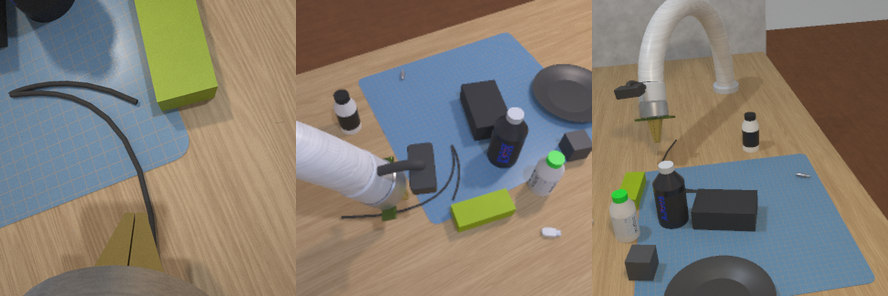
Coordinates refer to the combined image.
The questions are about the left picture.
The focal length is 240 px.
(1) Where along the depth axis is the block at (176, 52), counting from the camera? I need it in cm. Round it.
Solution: 18 cm
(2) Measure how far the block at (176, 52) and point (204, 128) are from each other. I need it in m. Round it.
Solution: 0.06 m
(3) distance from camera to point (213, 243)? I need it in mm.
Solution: 188 mm
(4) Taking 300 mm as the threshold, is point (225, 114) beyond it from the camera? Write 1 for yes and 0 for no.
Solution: 0
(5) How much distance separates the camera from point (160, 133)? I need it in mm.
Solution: 203 mm
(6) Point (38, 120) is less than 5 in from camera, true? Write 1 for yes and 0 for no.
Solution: 0
